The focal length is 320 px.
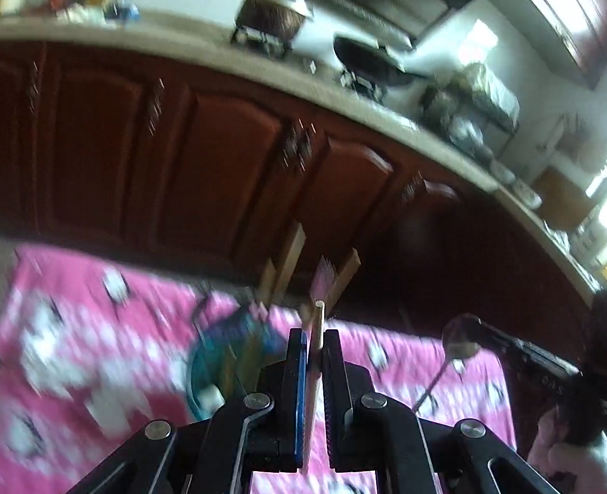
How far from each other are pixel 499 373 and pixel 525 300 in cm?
50.2

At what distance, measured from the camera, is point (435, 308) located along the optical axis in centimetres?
128.4

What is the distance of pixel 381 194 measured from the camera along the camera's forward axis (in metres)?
1.05

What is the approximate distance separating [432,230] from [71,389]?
124.6 centimetres

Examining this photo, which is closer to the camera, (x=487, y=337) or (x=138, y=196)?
(x=487, y=337)

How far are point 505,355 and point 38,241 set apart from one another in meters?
1.32

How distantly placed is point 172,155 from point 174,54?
29.3 centimetres

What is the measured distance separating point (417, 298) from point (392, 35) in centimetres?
120.9

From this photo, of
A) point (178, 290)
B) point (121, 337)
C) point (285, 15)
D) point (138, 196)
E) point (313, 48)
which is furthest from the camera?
point (313, 48)

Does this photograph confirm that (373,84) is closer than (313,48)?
Yes

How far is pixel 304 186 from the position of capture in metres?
0.98

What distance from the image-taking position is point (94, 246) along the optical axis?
0.96 metres

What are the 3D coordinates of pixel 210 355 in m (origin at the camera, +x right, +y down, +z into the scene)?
(-0.082, 0.093, 0.260)

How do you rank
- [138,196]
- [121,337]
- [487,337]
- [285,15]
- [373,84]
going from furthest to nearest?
[373,84]
[138,196]
[285,15]
[121,337]
[487,337]

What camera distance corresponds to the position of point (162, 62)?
0.65 meters

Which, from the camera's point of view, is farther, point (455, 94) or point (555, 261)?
point (455, 94)

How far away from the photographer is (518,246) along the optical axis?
96.5cm

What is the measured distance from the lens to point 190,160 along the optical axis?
0.85 metres

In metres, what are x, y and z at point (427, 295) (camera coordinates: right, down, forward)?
(0.553, 0.214, 1.343)

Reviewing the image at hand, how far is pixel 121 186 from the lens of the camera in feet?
2.78

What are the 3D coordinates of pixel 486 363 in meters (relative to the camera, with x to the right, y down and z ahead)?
(0.377, 0.236, 0.547)

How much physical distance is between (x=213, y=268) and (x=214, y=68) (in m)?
0.70

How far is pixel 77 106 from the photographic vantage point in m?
0.65
